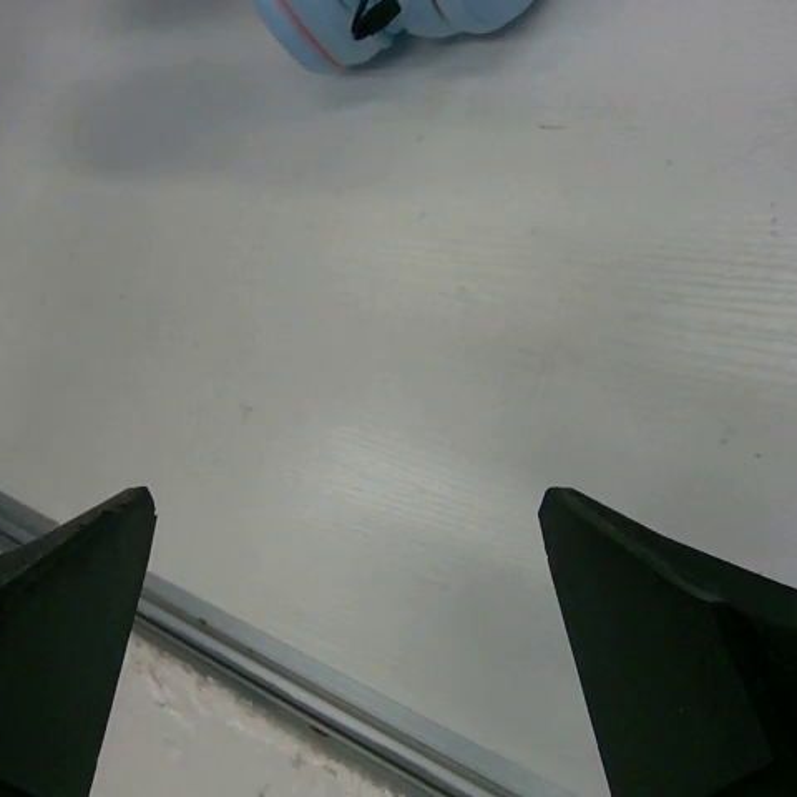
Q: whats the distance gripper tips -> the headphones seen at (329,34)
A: I'd put it at 219mm.
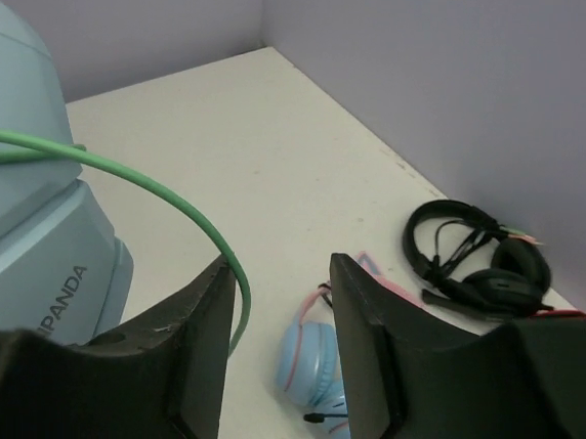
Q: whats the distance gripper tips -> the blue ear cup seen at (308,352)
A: I'd put it at 281mm.
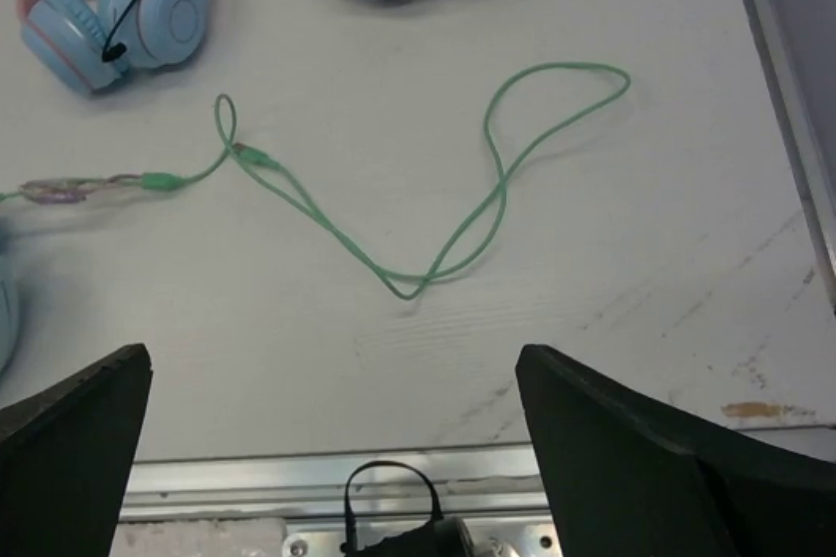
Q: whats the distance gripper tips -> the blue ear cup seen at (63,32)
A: I'd put it at 416mm.
